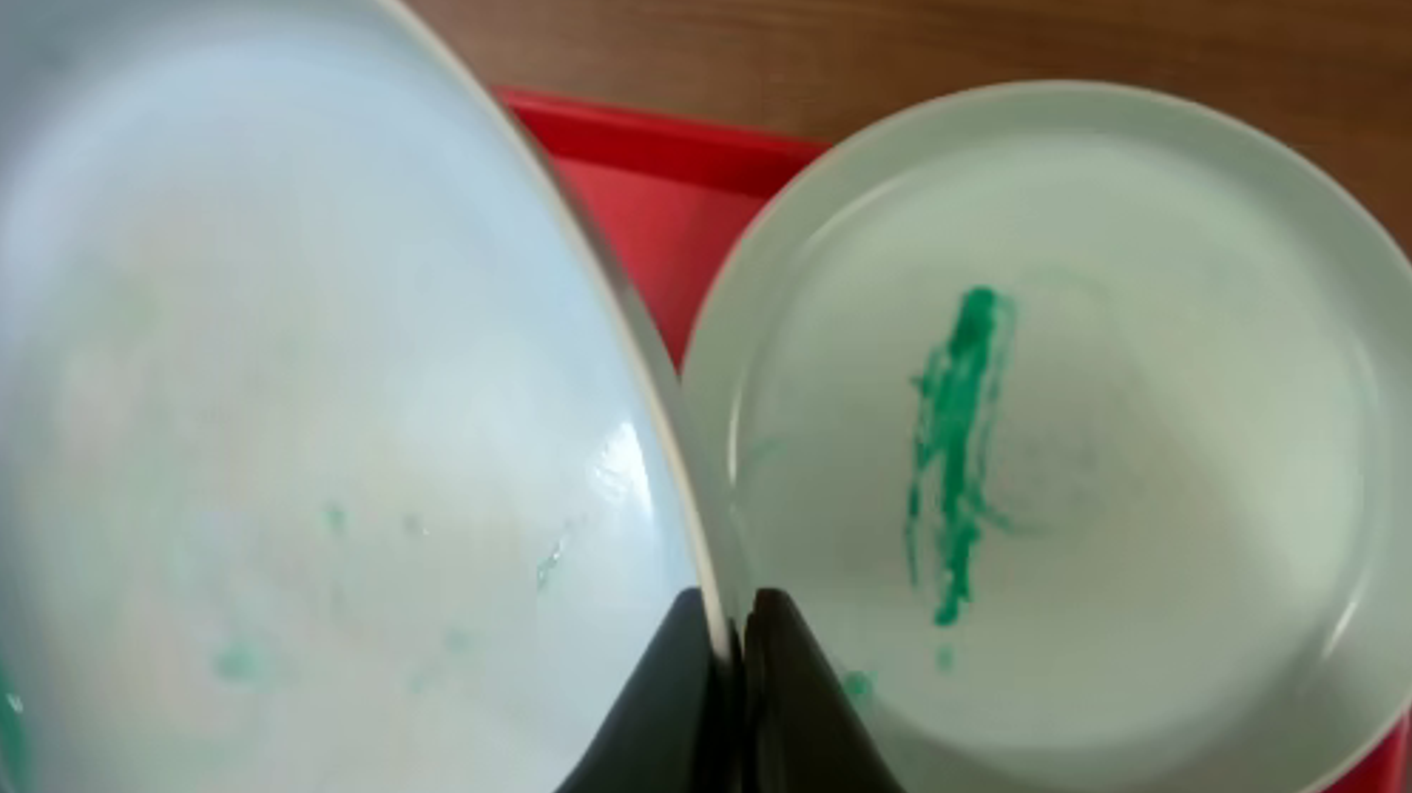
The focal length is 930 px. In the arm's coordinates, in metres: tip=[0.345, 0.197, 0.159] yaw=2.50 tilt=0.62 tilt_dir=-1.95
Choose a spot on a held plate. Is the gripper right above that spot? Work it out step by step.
Held plate: at (259, 439)
Going straight down, the gripper lands at: (842, 515)
Error right in the picture ≈ -0.077 m
Error up in the picture ≈ 0.020 m
Picture right, in the arm's axes = (cos(yaw), sin(yaw)) = (cos(2.50), sin(2.50)) = (-0.801, 0.598)
Picture up, in the arm's axes = (-sin(yaw), cos(yaw)) = (-0.598, -0.801)
Move = error right * picture right + error up * picture up = -0.077 * (-0.801, 0.598) + 0.020 * (-0.598, -0.801) = (0.050, -0.062) m
New position = tip + move = (0.345, 0.197) + (0.050, -0.062) = (0.395, 0.135) m
Distance to move = sqrt(0.050^2 + (-0.062)^2) = 0.080 m
Lined up (within 0.02 m)? 0.080 >= 0.02, so no
